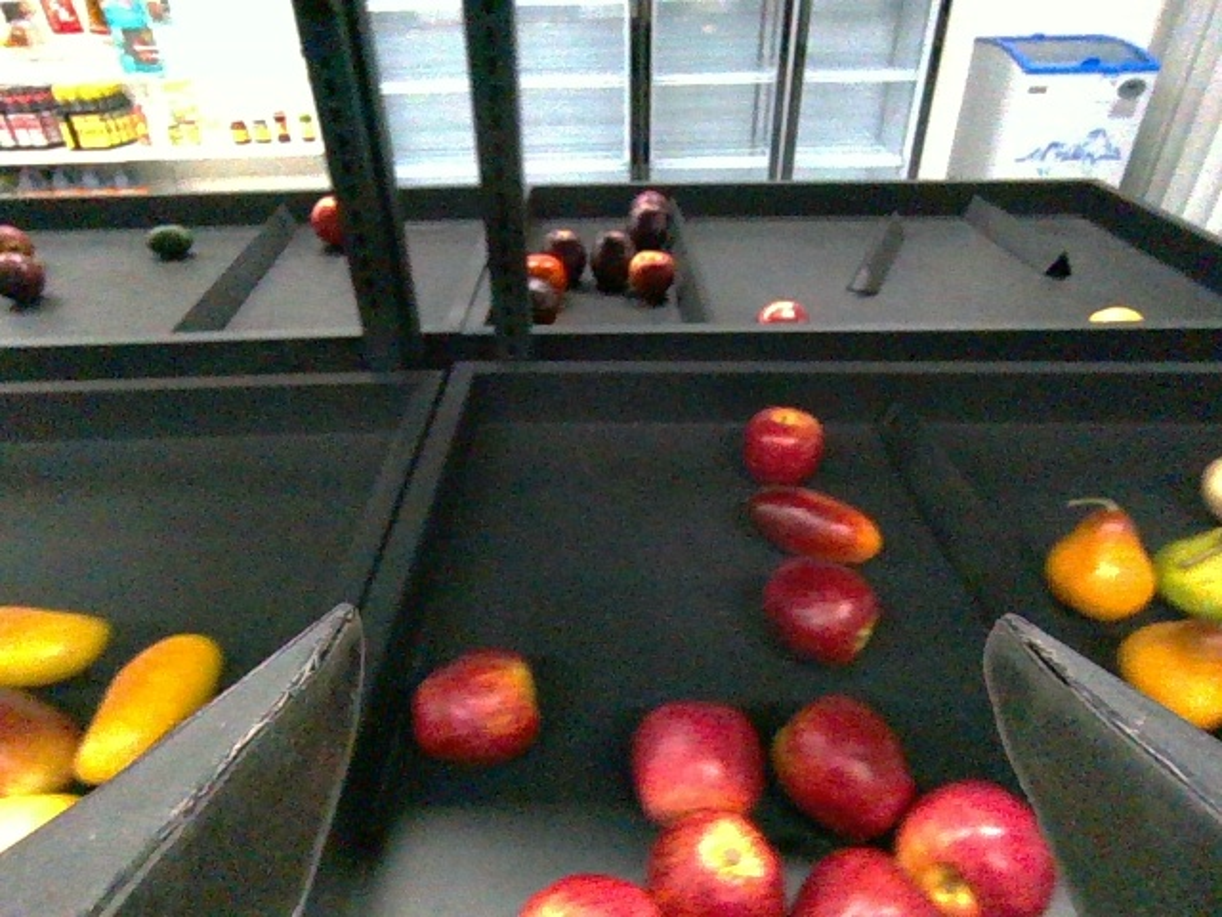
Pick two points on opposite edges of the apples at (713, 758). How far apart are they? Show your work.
True size ~ 8.6 cm
Opposite edges: (633, 772), (761, 750)
Size in pixels = sqrt((761 - 633)**2 + (772 - 750)**2) = 130 px
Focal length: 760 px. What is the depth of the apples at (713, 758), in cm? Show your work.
Distance from the camera = focal length * true size / size in pixels = 760 * 8.6 / 130 = 50.3 cm
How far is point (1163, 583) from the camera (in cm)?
65.8
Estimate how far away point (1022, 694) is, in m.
0.09
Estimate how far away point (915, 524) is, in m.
0.77
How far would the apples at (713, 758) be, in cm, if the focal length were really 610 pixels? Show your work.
Distance from the camera = focal length * true size / size in pixels = 610 * 8.6 / 130 = 40.4 cm
